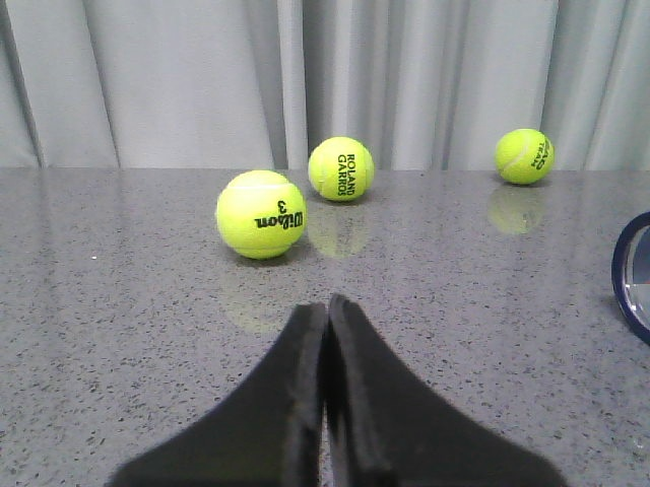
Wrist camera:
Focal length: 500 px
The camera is 16 cm above the table.
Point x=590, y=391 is 0 cm above the table.
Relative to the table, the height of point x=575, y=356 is 0 cm.
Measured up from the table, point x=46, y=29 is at 16 cm.
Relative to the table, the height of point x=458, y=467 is 12 cm.
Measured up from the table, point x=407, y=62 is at 13 cm.
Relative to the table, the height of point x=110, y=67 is 12 cm.
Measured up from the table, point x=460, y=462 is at 12 cm.
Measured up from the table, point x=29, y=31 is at 16 cm.
